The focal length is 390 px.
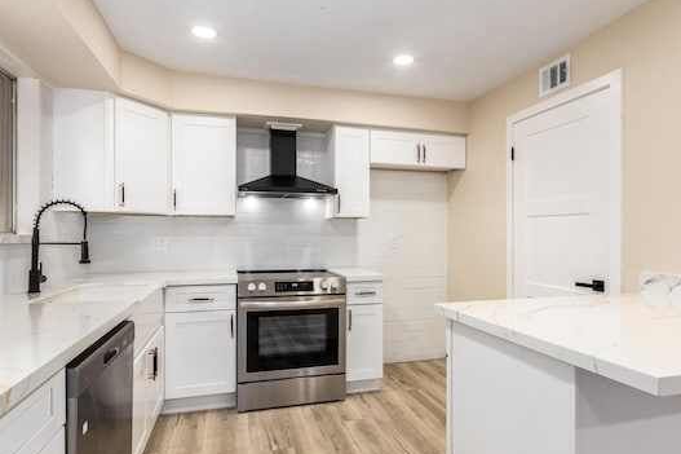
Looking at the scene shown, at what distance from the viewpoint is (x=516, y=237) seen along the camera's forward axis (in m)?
2.92

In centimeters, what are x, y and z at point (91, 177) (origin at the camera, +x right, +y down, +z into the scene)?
(-161, -32, 250)

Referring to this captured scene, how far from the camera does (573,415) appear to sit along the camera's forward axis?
1.07m

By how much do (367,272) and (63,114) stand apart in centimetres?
239

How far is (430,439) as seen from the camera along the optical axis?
235 cm

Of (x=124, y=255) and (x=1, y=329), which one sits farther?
(x=124, y=255)

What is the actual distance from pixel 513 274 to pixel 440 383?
3.60ft

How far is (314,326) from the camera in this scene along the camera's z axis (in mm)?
2882

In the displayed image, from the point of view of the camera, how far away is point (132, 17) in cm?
213

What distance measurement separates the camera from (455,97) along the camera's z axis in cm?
340

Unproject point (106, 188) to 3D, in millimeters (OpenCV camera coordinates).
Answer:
(-1523, -252, 2518)

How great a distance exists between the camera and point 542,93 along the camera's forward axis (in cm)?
265

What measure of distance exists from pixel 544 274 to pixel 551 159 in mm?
780

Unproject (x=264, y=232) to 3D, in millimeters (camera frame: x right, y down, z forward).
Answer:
(-671, 47, 3399)

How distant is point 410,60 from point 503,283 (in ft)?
6.01

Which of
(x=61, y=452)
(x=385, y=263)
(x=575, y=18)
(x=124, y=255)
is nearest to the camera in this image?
(x=61, y=452)

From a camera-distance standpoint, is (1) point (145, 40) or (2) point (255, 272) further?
(2) point (255, 272)

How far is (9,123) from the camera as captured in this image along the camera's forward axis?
2159mm

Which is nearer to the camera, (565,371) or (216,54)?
(565,371)

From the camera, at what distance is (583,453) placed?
3.54ft

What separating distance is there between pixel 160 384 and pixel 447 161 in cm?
290

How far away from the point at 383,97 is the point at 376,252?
1.42 meters

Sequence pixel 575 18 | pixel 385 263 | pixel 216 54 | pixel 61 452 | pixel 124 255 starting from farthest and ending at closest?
pixel 385 263, pixel 124 255, pixel 216 54, pixel 575 18, pixel 61 452
